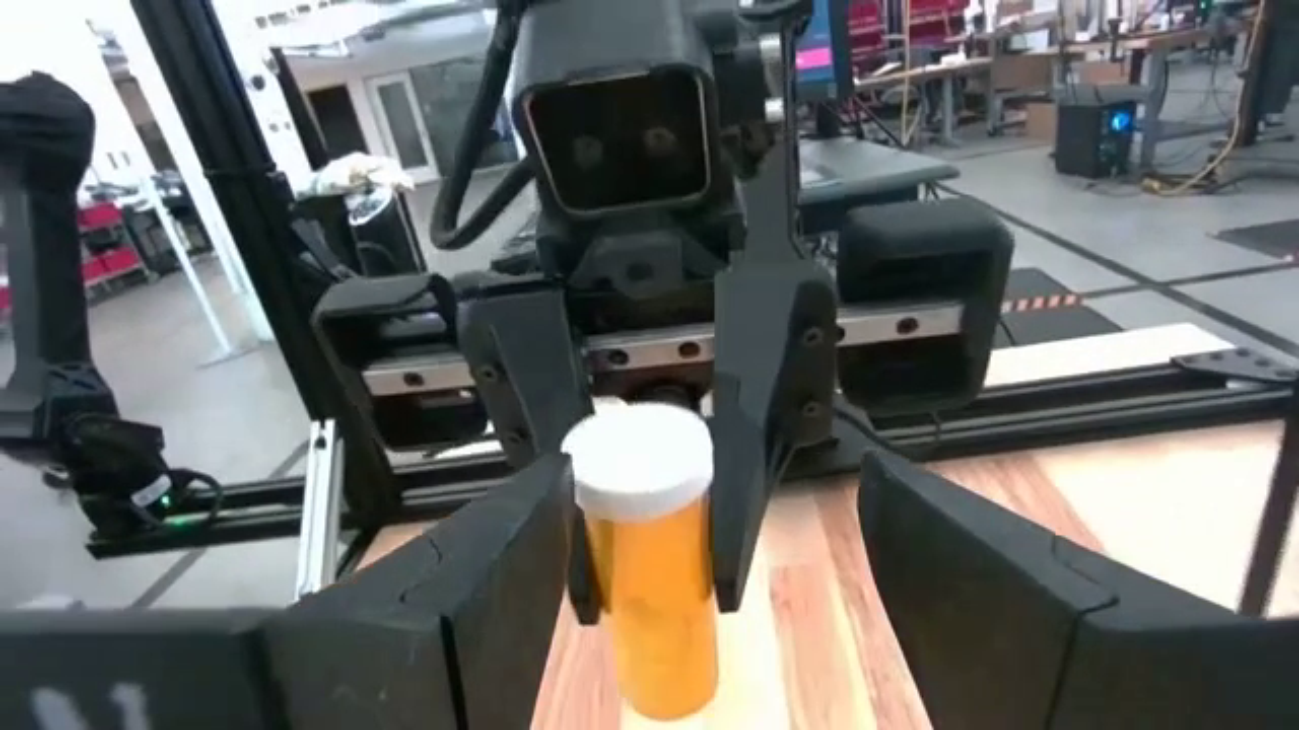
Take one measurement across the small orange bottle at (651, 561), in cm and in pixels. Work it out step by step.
Actual size ≈ 2.1 cm
Edge pixels: (596, 574), (709, 548)
Apparent size = √((709 − 596)² + (574 − 548)²) = 116 px
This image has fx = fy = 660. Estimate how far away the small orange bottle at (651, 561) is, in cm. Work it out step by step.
Depth = focal length × actual size / apparent size = 660 × 2.1 / 116 = 11.9 cm
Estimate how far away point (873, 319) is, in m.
0.18
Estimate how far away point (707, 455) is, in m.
0.11
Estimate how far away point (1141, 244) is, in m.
3.04
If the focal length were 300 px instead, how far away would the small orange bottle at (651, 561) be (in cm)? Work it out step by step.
Depth = focal length × actual size / apparent size = 300 × 2.1 / 116 = 5.4 cm
